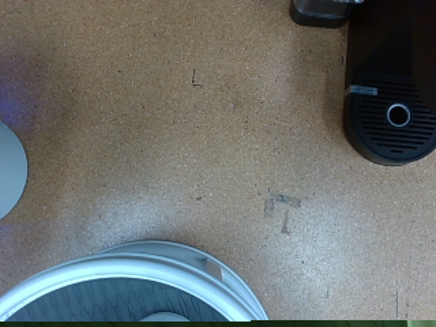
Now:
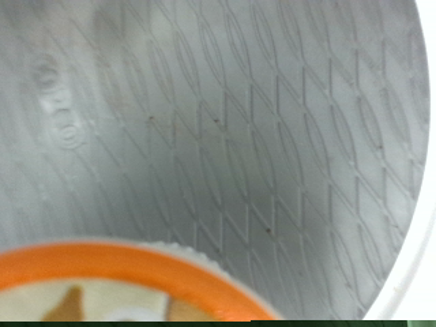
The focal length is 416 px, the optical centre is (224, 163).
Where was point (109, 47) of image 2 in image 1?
out of view
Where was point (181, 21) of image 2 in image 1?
out of view
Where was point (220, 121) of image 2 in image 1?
out of view
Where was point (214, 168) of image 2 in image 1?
out of view
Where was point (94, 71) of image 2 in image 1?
out of view
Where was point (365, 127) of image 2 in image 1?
out of view
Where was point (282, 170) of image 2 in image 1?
out of view
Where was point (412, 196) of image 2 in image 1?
out of view
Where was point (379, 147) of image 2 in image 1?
out of view
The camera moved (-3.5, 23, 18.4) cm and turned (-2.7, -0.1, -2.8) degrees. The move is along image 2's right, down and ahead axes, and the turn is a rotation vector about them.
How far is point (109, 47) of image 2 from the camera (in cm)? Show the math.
Same point in image 1: out of view, so can't triangulate
Estimated depth ≈ 15.3 cm
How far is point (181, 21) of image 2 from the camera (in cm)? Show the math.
Same point in image 1: out of view, so can't triangulate
Estimated depth ≈ 15.3 cm
